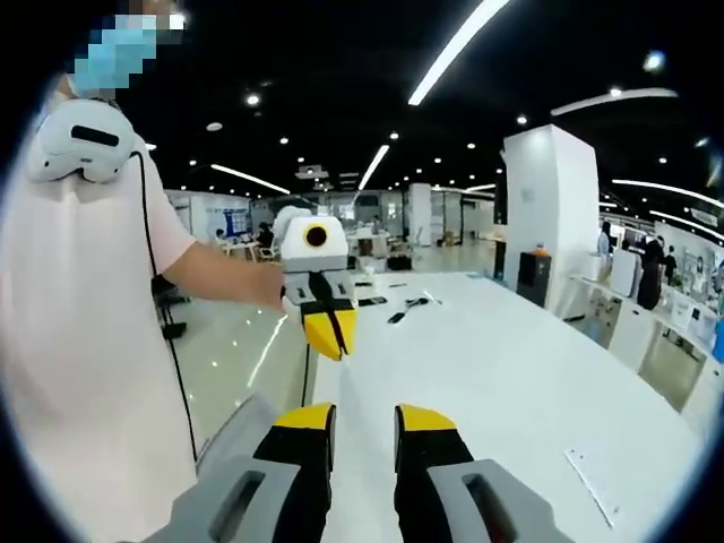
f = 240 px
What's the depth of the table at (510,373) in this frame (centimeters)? 61.8 centimeters
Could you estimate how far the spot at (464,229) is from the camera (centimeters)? 577.6 centimeters
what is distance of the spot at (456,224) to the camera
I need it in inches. 228.7 inches
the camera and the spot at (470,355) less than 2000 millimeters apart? Yes
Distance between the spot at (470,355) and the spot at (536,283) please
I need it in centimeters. 212.7 centimeters
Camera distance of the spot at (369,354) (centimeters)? 78.4 centimeters
